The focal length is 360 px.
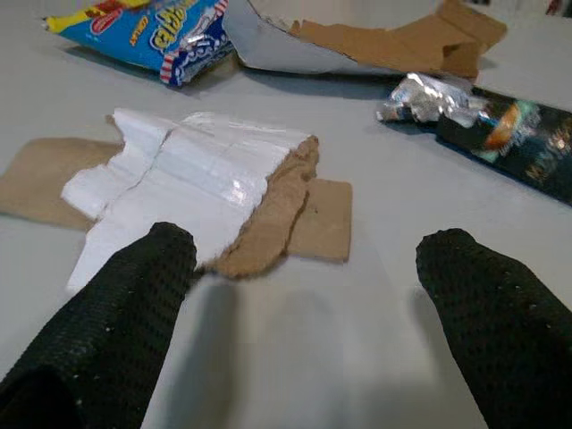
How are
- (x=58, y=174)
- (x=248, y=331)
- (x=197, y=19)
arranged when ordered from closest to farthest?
(x=248, y=331) → (x=58, y=174) → (x=197, y=19)

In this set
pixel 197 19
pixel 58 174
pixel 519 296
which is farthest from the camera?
pixel 197 19

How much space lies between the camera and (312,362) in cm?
11.2

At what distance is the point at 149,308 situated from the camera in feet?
0.23

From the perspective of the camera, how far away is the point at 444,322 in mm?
90

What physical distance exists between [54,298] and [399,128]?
0.20 metres

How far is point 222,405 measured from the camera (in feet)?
0.34

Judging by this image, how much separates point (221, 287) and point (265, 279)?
0.054ft

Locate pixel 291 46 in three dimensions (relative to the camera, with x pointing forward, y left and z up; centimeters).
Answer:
(22.8, -0.6, 10.5)

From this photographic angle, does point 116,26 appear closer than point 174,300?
No

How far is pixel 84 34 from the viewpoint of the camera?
263 mm

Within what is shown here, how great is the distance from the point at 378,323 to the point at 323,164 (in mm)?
96

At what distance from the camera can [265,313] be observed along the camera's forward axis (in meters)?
0.12

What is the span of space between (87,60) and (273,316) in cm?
26.9

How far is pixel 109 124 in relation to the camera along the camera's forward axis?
8.33 inches

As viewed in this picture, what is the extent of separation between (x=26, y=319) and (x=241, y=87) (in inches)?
7.70

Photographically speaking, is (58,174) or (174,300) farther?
(58,174)

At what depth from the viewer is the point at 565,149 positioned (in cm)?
17.3

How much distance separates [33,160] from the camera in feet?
0.55

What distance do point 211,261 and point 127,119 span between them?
3.55 inches

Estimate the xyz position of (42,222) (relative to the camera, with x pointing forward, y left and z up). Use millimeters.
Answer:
(148, 98, -4)

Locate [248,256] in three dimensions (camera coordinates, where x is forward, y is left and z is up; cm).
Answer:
(14.1, 1.3, -1.7)
